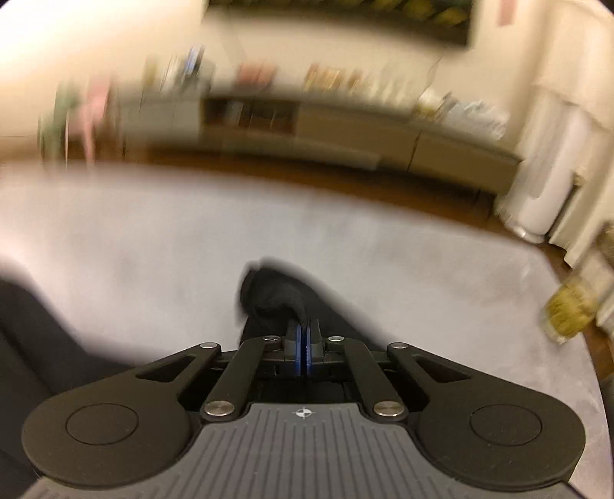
In this image, the depth of the spot at (131, 151) is roughly 1590 millimetres.
Depth-wise, of the spot at (443, 242) and the spot at (360, 274), the nearer is the spot at (360, 274).
The actual distance between the spot at (460, 258) and the spot at (360, 274) is close to 161 millimetres.
Of the spot at (477, 353) and the spot at (218, 153), the one sitting further away is the spot at (218, 153).
From the lens, the spot at (460, 258) is about 358 millimetres away.
The depth of the spot at (199, 241) is 318 millimetres.
The distance from the spot at (218, 153) to the spot at (443, 242) is 1512 millimetres.
